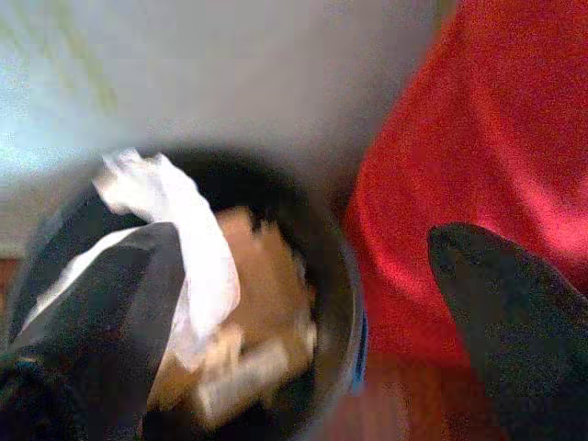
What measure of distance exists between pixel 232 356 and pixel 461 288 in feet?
1.20

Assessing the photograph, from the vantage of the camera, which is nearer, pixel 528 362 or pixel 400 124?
pixel 528 362

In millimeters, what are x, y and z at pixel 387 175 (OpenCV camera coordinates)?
(76, -33, 303)

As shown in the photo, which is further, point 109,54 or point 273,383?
point 273,383

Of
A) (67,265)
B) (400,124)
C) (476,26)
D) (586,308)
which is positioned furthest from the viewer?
(67,265)

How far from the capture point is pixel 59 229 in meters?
0.37

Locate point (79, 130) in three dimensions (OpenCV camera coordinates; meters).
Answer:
(-0.234, -0.094, 0.403)

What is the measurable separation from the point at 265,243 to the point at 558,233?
0.30m

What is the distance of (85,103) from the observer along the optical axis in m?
0.36

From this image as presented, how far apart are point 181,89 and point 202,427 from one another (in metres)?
0.33

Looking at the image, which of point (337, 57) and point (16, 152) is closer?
point (337, 57)

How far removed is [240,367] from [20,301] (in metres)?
0.21

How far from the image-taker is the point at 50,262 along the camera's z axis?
35.5 cm

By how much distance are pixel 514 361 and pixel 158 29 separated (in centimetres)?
31.4

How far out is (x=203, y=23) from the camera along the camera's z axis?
0.28 metres

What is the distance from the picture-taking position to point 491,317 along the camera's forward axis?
7.5cm

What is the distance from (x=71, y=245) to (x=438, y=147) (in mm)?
357

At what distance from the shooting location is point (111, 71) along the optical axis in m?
0.33

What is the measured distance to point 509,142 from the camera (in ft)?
0.65

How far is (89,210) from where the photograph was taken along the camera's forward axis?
388mm

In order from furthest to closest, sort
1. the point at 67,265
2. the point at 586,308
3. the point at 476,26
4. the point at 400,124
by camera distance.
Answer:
the point at 67,265 → the point at 400,124 → the point at 476,26 → the point at 586,308

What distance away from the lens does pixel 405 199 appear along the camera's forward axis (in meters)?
0.29

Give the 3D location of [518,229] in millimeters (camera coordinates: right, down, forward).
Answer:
(141, 8, 233)
